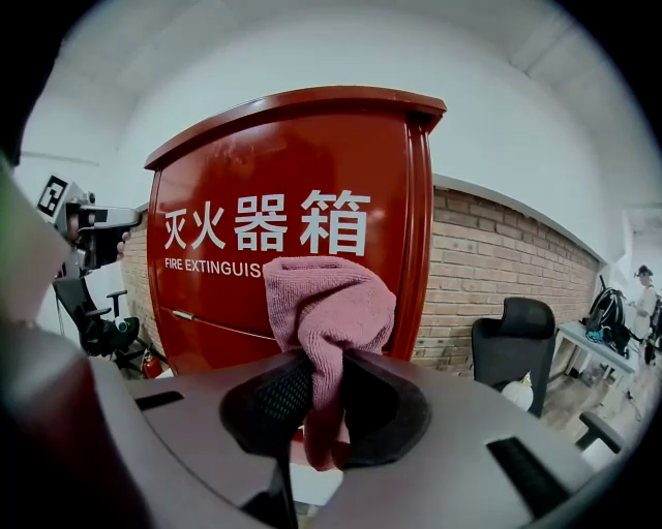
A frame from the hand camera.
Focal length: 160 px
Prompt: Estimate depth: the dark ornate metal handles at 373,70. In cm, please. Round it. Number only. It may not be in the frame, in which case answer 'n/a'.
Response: n/a

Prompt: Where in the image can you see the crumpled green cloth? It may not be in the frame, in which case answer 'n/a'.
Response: n/a

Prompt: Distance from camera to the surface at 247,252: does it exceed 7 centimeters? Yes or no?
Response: yes

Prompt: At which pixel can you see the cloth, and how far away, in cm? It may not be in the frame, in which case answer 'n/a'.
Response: 328,310, 7 centimeters

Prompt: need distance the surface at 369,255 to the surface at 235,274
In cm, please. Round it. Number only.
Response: 11

